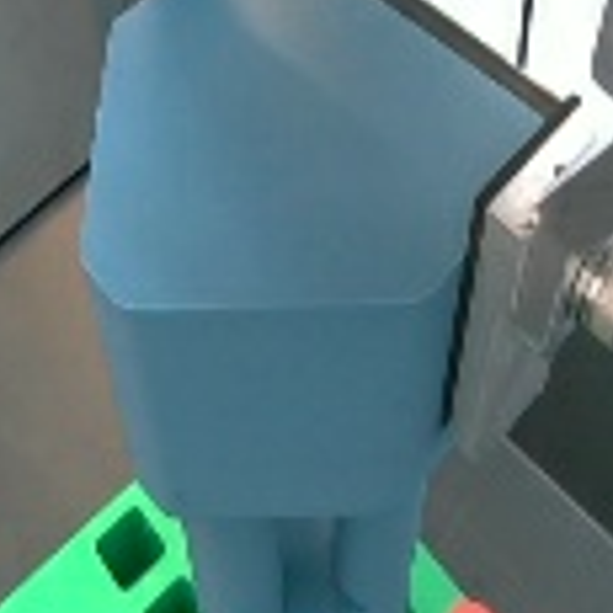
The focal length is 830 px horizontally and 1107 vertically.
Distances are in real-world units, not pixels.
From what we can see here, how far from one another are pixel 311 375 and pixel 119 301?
0.03m

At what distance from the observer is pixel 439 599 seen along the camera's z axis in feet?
1.30

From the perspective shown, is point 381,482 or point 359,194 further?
point 381,482

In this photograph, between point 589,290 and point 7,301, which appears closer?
point 589,290

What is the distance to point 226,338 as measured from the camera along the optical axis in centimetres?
11.7

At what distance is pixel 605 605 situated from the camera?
0.45m

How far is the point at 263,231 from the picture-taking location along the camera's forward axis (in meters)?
0.12

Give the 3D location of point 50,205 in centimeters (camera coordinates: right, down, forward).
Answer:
(-17.7, -5.2, 58.1)

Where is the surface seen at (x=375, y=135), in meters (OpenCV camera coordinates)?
(0.010, -0.019, 0.126)

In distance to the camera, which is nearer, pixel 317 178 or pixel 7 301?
pixel 317 178

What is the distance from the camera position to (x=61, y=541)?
1.512ft

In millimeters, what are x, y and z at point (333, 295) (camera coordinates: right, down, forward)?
(4, -1, 112)

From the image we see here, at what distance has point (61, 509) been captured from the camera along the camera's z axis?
1.542 ft

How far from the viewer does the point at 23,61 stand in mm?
575

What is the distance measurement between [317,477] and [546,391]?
0.36 metres

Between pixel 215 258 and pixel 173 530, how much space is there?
31.3cm

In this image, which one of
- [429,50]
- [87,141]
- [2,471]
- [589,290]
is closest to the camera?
[589,290]

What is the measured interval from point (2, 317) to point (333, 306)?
468mm

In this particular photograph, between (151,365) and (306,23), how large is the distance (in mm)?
51

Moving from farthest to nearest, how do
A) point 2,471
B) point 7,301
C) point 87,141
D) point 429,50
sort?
1. point 87,141
2. point 7,301
3. point 2,471
4. point 429,50

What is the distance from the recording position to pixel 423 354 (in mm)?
120

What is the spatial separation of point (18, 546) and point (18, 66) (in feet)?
0.83

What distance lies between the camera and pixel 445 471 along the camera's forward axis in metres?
0.49
